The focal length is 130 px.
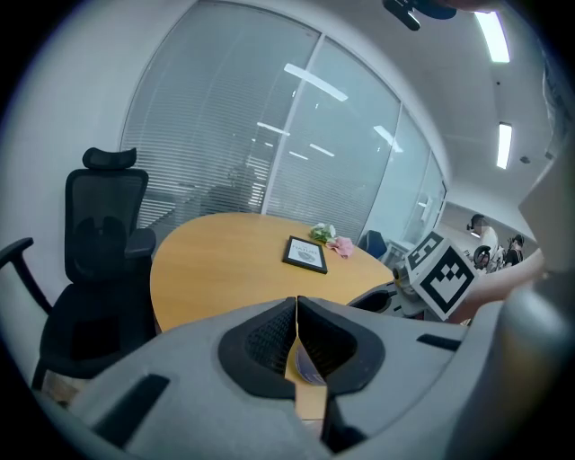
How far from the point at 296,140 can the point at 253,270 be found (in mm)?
858

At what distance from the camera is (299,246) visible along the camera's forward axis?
1.761 ft

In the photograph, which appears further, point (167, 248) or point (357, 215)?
point (357, 215)

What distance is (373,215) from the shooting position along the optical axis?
4.327 ft

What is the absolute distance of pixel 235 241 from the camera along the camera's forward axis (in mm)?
456

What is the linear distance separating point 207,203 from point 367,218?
1.431 metres

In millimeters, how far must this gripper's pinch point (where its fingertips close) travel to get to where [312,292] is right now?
246

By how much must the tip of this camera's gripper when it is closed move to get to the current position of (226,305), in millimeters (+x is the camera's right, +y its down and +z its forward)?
(-127, 84, 109)

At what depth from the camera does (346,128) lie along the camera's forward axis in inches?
34.22

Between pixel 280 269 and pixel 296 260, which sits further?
pixel 296 260

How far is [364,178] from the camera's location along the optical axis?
3.617ft

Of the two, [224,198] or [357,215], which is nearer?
[224,198]

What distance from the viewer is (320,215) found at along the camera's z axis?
1.097 metres

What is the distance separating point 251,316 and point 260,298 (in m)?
0.211

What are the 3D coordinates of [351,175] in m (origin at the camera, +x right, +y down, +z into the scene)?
(0.512, -0.475, 1.048)

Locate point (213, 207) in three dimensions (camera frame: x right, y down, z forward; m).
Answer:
(-0.507, -0.160, 0.808)

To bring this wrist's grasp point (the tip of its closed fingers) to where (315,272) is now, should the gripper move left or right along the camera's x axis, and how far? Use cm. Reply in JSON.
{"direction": "right", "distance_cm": 7.1}

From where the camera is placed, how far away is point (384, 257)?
1643 mm

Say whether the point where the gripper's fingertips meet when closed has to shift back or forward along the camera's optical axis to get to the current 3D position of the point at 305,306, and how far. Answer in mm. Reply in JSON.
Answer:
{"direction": "back", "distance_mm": 18}

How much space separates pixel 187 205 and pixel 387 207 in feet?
6.168

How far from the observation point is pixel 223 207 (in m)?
0.832

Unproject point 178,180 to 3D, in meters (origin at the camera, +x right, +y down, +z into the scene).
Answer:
(-0.689, -0.315, 0.660)

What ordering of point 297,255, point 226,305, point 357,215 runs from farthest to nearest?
point 357,215, point 297,255, point 226,305

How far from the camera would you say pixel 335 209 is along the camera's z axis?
3.694 ft

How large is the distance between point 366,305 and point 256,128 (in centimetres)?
97.6

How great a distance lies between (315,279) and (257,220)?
1.602 feet

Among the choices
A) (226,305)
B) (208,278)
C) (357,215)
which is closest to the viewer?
(226,305)
